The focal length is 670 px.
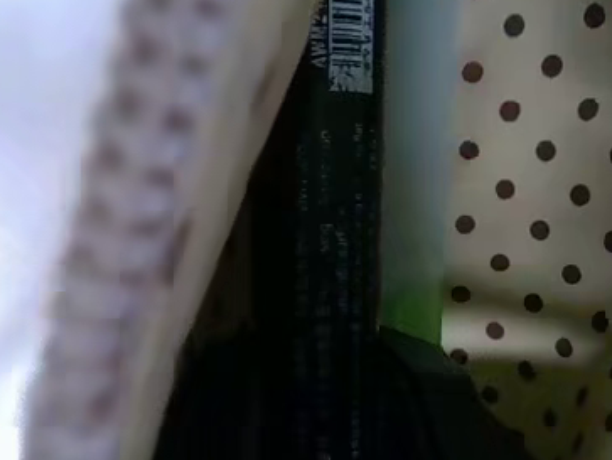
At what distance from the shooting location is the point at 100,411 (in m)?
0.06

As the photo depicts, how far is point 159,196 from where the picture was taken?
0.07 meters

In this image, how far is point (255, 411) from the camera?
0.07 meters

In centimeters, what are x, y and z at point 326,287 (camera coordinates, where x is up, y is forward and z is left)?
(-0.7, 8.6, -0.3)

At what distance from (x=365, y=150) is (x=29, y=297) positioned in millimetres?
45

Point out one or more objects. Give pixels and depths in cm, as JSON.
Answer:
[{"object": "barcode", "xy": [351, 39], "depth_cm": 8.4}]

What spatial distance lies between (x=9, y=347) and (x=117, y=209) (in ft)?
0.08

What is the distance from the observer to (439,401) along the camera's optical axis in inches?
2.92

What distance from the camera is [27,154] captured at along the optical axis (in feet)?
0.26

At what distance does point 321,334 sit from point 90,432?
3.4 centimetres

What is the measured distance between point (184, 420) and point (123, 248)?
0.02 m

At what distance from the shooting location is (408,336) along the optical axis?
0.310 ft

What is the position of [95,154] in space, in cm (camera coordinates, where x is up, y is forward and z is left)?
(0.8, 6.9, 2.2)

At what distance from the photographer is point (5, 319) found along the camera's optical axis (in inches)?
3.01

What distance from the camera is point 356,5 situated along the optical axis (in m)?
0.08
